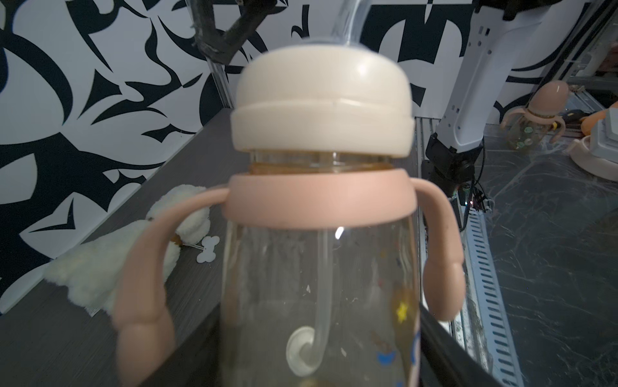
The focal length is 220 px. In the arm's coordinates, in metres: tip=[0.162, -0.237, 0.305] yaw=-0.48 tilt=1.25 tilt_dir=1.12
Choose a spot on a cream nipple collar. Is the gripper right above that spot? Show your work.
Cream nipple collar: pixel (321, 110)
Going straight down, the gripper lands at: (330, 381)
Offset right in the image: about 0.007 m (as if seen from straight overhead; perspective puts the point's pixel left of the landing spot)
Offset up in the image: about 0.014 m
Image right, in the arm's axes = (cos(yaw), sin(yaw)) = (cos(-0.48), sin(-0.48)) = (0.887, -0.462)
Image up, in the arm's axes = (-sin(yaw), cos(yaw)) = (0.462, 0.887)
Move = offset right * image right + offset up * image up = 0.007 * (0.887, -0.462) + 0.014 * (0.462, 0.887) = (0.013, 0.009) m
Goal = tip + move = (0.162, -0.237) + (0.013, 0.009) = (0.175, -0.228) m
Length of the move = sqrt(0.013^2 + 0.009^2) = 0.016 m
Lined up (within 0.02 m)? 0.016 < 0.02, so yes
